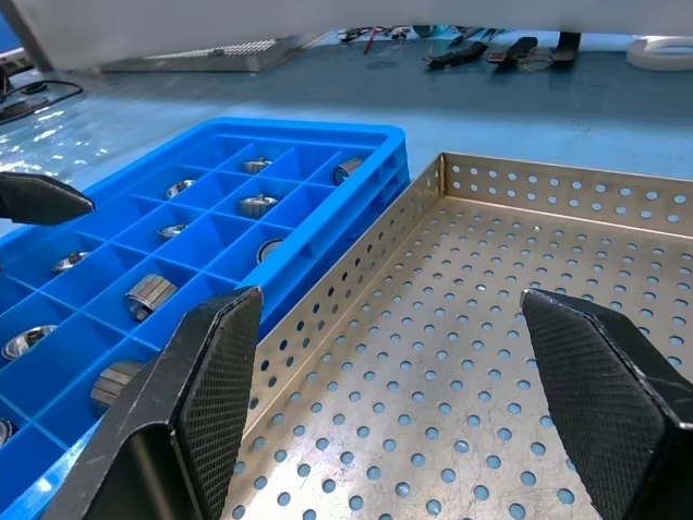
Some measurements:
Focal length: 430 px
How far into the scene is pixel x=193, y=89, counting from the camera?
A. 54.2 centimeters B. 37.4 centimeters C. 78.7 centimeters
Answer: C
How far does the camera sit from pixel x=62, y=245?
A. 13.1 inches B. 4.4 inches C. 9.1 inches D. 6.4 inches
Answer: A
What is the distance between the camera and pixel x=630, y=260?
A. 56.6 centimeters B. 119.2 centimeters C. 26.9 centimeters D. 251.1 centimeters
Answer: C
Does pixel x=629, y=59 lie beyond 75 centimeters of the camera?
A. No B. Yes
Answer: A
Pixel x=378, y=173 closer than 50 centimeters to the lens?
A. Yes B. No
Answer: A
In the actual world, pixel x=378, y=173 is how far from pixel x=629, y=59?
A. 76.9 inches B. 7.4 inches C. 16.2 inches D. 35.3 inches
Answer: C
